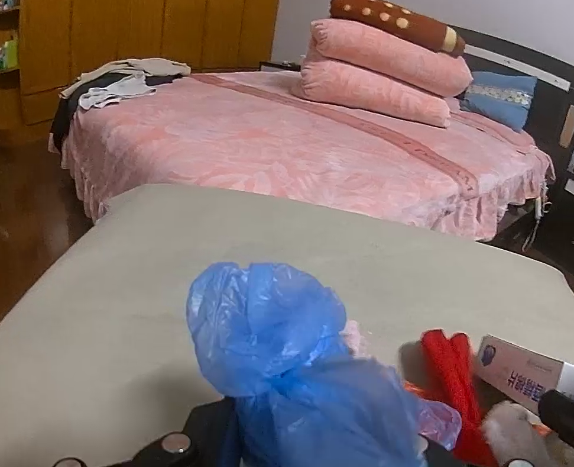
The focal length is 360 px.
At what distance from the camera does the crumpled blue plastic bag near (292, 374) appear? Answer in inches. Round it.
3 inches.
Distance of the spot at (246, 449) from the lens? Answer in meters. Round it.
0.08 meters.
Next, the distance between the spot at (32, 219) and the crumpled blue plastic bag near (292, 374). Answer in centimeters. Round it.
177 centimeters.
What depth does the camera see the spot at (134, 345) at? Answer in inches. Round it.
9 inches.
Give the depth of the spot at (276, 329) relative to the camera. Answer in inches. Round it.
4 inches.
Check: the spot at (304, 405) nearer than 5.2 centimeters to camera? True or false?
False.
